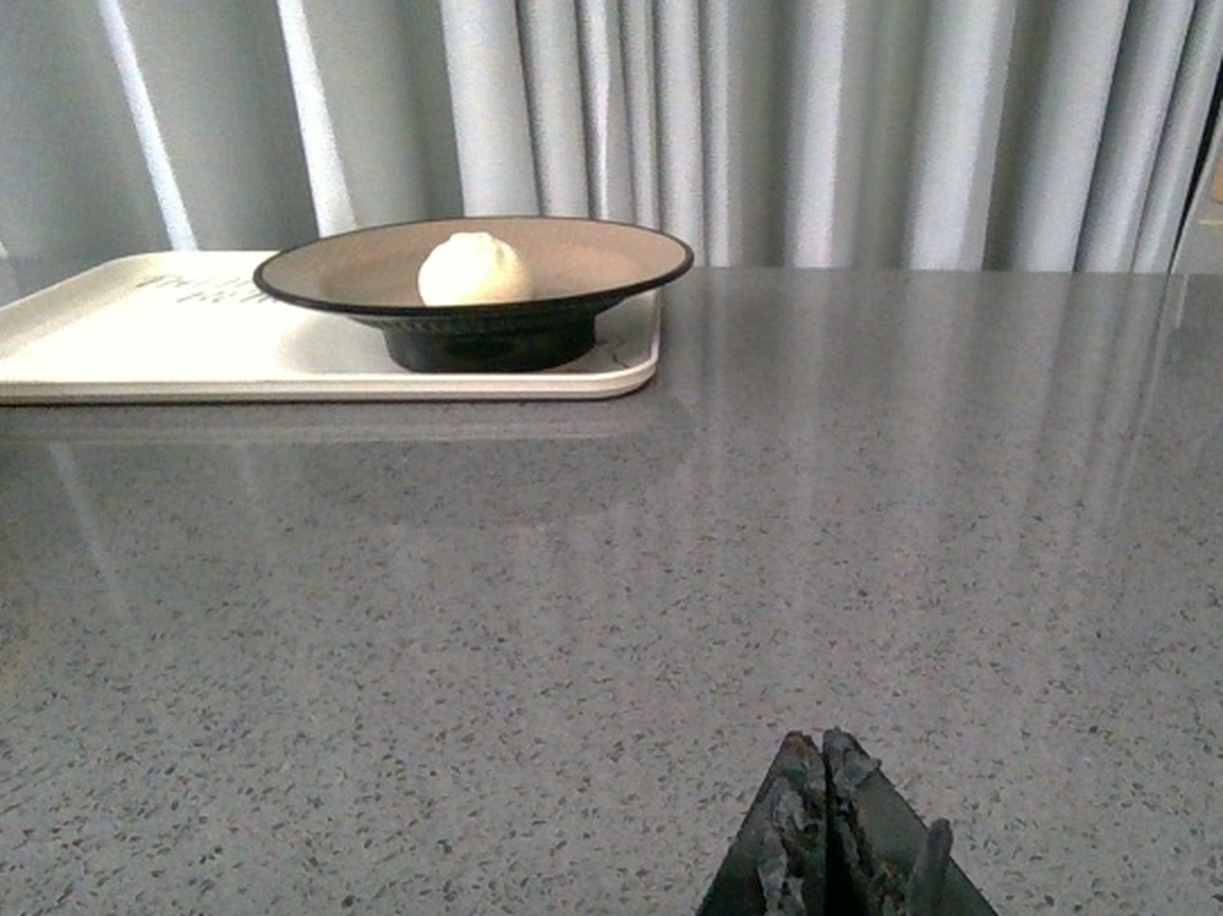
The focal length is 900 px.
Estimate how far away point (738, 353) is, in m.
0.50
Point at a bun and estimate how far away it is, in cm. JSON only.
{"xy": [471, 270], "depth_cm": 44.9}
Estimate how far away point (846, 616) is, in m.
0.28
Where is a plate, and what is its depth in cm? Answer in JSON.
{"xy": [342, 277], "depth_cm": 49.2}
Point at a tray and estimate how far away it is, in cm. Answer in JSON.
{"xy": [136, 340], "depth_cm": 49.8}
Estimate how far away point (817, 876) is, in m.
0.08
